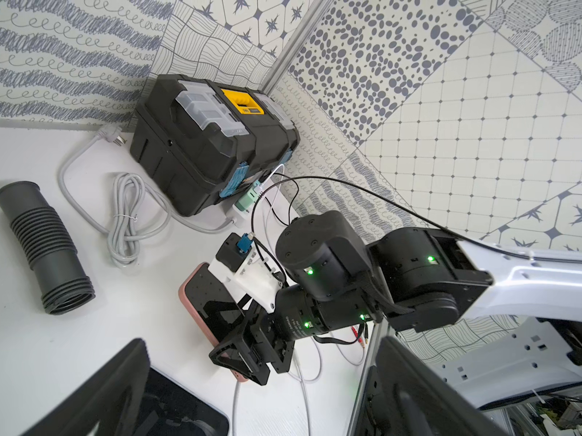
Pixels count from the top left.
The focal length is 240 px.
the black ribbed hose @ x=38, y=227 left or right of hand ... left
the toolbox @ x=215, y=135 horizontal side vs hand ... left
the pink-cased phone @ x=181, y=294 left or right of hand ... left
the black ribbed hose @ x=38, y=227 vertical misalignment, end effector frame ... 5.9 cm down
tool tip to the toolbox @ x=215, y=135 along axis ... 35.4 cm
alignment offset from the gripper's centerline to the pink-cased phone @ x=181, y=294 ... 11.0 cm left and 15.4 cm down
